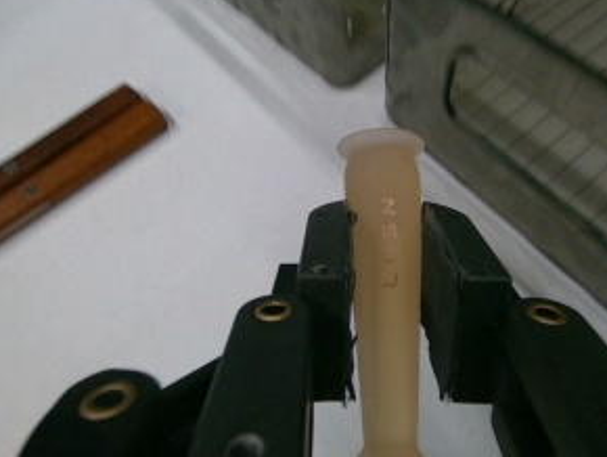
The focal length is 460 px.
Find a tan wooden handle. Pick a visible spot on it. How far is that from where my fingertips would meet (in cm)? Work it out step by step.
Where the fingertips would meet: pixel (374, 231), depth ≈ 11.2 cm
Tan wooden handle: pixel (135, 126), depth ≈ 19.7 cm
Forward = object depth - fingertip depth = 19.7 - 11.2 = 8.5 cm
Right of the fingertips ≈ -9.7 cm
Down from the fingertips ≈ -4.0 cm
Straight-line distance = √(forward² + right² + down²) = √(8.5² + (-9.7)² + (-4.0)²) = 13.5 cm
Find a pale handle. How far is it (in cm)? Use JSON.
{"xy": [390, 177], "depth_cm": 8.8}
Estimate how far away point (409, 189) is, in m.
0.088
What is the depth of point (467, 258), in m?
0.074
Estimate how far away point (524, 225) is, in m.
0.159
